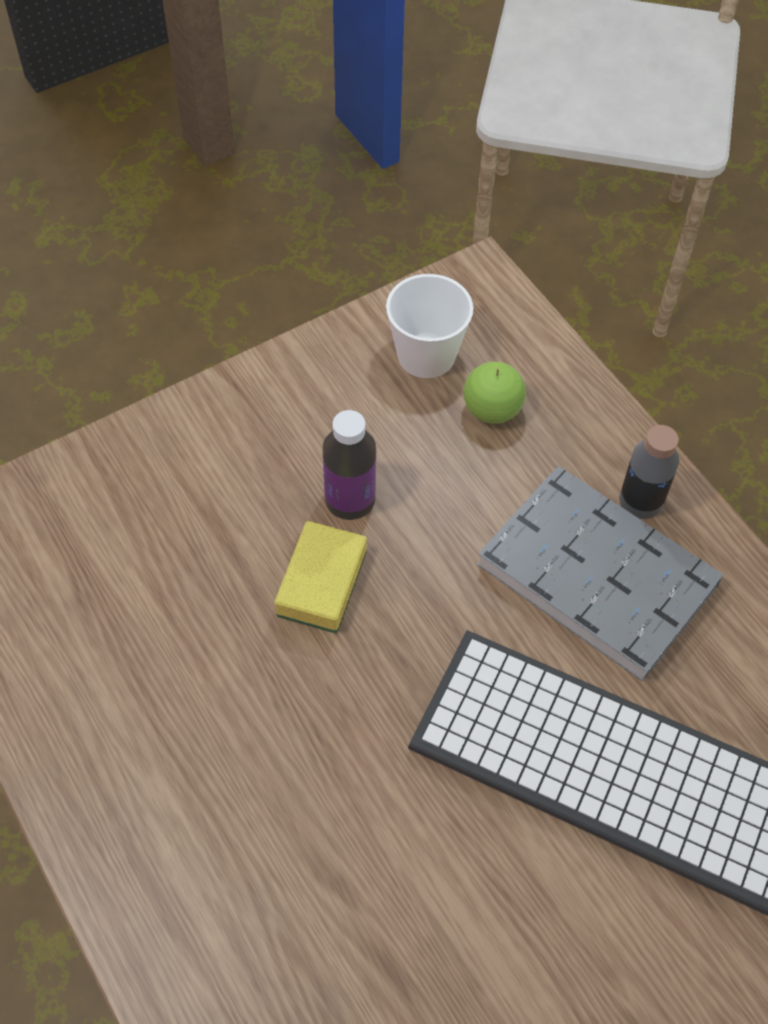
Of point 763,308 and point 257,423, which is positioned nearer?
point 257,423

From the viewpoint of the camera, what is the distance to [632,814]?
116.4 centimetres

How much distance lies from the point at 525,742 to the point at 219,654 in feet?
0.985

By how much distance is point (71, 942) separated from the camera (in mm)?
2012

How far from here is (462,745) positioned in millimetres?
1195

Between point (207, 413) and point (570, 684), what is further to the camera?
point (207, 413)

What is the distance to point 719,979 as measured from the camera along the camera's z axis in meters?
1.105

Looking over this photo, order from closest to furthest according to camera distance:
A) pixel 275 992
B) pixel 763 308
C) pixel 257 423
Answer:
pixel 275 992 < pixel 257 423 < pixel 763 308

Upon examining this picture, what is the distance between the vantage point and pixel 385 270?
2730mm

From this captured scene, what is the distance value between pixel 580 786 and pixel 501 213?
1.868 m

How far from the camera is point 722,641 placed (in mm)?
1269

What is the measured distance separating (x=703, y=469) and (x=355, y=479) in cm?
136.4

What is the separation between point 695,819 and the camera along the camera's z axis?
3.804 feet

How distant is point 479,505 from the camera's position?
134.6 centimetres

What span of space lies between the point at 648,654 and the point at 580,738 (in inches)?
4.23

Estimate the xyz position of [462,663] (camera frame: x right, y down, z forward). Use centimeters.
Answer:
(7.4, 14.2, 123.5)

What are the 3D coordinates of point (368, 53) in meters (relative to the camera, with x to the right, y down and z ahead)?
(-0.031, -0.931, 2.677)
